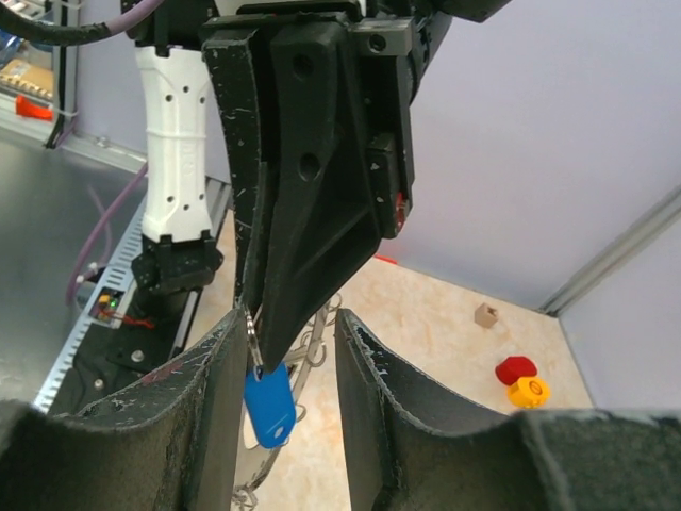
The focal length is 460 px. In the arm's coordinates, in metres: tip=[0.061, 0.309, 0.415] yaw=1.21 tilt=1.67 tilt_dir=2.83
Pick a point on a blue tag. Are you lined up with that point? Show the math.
Blue tag: at (270, 407)
Spot straight below the gripper: below the image
Error right in the image ≈ 0.012 m
Error up in the image ≈ 0.000 m
Image right, in the arm's axes = (cos(yaw), sin(yaw)) = (cos(1.21), sin(1.21)) = (0.353, 0.936)
Image up, in the arm's axes = (-sin(yaw), cos(yaw)) = (-0.936, 0.353)
Move = error right · image right + error up · image up = 0.012 · (0.353, 0.936) + 0.000 · (-0.936, 0.353) = (0.004, 0.011) m
Goal = tip + move = (0.061, 0.309) + (0.004, 0.011) = (0.065, 0.320) m
Length of the move = √(0.004² + 0.011²) = 0.012 m
Lined up (within 0.02 m)? 0.012 < 0.02, so yes
